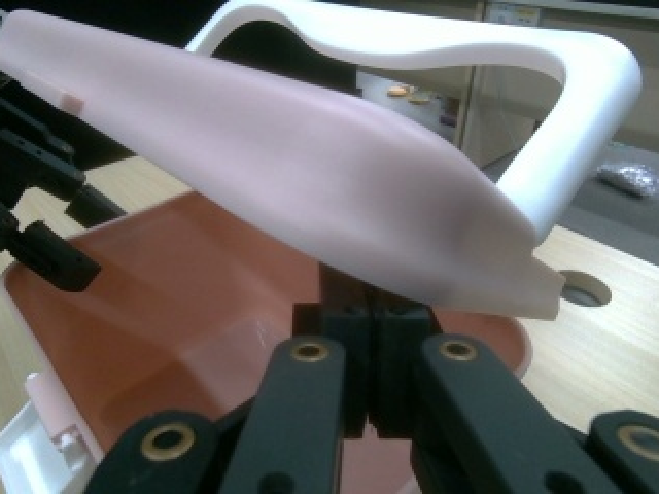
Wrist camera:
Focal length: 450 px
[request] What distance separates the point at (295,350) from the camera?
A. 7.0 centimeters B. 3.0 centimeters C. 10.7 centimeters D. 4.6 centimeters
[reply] A
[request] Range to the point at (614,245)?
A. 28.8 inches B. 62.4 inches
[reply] B
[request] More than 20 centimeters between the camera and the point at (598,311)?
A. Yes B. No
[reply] A
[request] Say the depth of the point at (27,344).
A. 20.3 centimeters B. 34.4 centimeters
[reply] B
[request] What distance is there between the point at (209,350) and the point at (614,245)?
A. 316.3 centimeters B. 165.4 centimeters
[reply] B
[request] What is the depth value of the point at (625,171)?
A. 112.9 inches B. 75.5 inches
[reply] B
